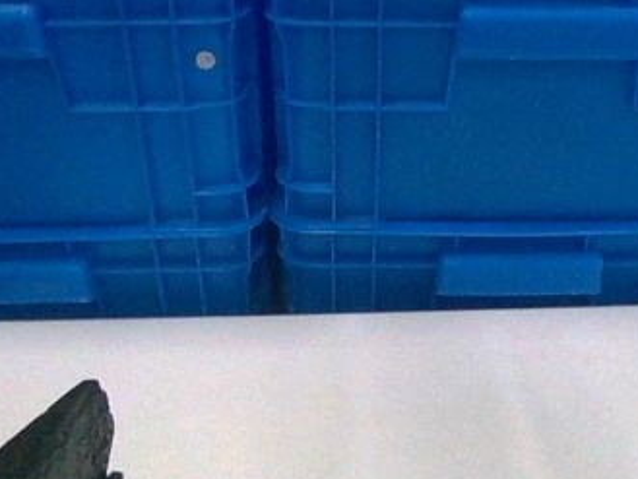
Looking through the camera, pixel (115, 293) is about 20 in away.
The distance from the camera to pixel (553, 439) is 16 in.
Measured from the camera, pixel (59, 355) is 18 in away.
The straight-line distance between pixel (553, 439) and pixel (588, 233) is 6 in.
In this image, the depth of pixel (128, 148) is roughly 18 in.
